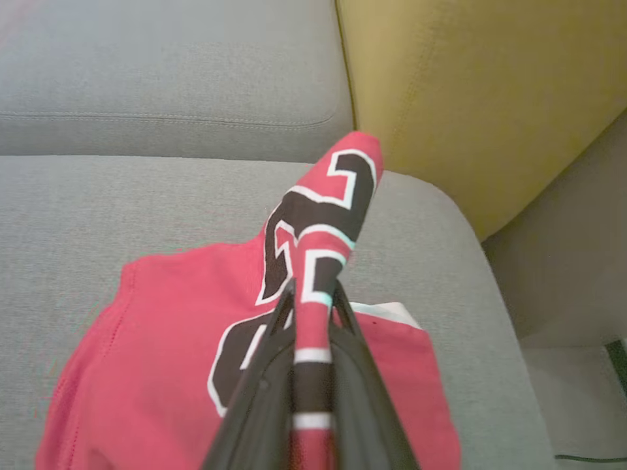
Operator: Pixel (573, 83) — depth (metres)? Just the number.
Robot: 0.358
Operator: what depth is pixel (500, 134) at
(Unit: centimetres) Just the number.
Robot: 41.5
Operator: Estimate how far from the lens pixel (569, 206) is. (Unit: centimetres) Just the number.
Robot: 47.4
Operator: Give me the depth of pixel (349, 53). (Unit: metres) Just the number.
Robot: 0.545
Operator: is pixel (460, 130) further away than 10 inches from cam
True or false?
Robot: True
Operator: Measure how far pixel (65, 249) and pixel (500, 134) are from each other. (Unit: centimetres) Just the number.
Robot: 48.9
